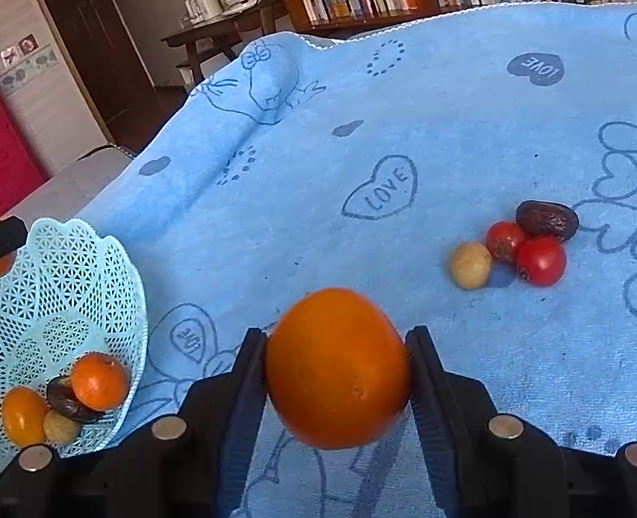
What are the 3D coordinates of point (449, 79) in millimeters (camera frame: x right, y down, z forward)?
(141, -193, 458)

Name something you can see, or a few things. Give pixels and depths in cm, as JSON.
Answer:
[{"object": "dark date", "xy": [547, 220], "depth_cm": 24.2}, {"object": "tan fruit", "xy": [470, 266], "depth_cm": 25.3}, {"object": "basket", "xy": [43, 306], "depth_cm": 34.6}, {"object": "blue cloth", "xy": [603, 403], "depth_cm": 17.8}]

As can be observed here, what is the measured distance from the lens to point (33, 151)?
3048 mm

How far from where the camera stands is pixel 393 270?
0.30 metres

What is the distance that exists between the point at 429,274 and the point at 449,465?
0.22 m

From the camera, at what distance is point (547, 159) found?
31.2 centimetres

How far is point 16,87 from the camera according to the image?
2.85 metres

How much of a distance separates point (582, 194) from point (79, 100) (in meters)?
3.80

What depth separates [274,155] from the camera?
0.46 metres

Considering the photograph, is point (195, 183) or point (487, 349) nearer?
point (487, 349)

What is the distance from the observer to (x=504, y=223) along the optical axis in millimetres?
261

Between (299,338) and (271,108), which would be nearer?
(299,338)

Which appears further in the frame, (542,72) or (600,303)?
(542,72)

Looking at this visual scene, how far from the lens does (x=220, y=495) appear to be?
0.219ft

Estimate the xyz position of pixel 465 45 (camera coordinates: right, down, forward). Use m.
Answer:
(0.178, -0.256, 0.494)

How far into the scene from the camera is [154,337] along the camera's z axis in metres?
0.33

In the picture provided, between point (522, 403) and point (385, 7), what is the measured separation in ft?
5.72

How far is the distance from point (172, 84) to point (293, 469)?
5.15 metres
